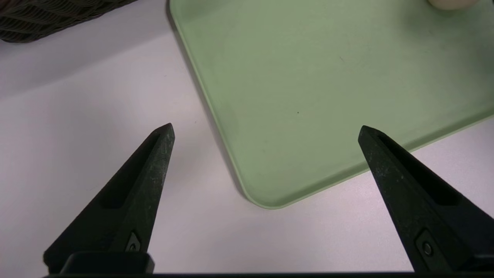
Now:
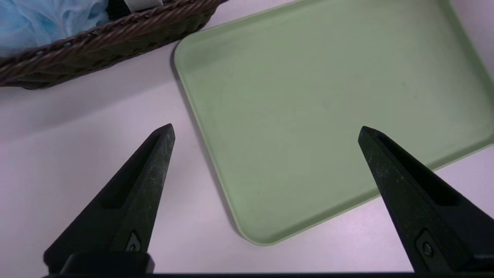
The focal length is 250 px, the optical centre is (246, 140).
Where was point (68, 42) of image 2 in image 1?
out of view
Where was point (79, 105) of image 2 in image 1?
[68, 60]
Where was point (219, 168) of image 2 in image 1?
[223, 128]
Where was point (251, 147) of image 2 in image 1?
[258, 105]
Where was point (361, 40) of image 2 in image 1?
out of view
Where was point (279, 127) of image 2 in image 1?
[289, 83]
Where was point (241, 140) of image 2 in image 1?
[247, 98]
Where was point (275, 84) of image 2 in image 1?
[285, 34]
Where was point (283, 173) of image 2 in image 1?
[293, 134]
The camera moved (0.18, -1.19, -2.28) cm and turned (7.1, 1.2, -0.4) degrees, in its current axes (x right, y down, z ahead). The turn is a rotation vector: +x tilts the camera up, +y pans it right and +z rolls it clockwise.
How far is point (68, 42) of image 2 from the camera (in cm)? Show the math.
In image 1: out of view, so can't triangulate
Estimated depth ≈ 20.8 cm
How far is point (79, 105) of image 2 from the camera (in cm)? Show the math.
In image 1: (68, 60)
Lens distortion: small
With the camera's turn undone = (68, 60) rotated by (-7.1, -1.2, 0.4) degrees = (66, 91)
Shift in y = 91 − 105 = -14 px
Pixels from centre = 91 − 140 = -49 px
Depth = (focal length × move down − pixels from centre × move ahead) / shift = (250 × (-1.19) − (-49) × (-2.28)) / (-14) = (-297.5 − 111.72) / (-14) = -409.22 / (-14) = 29.2 cm
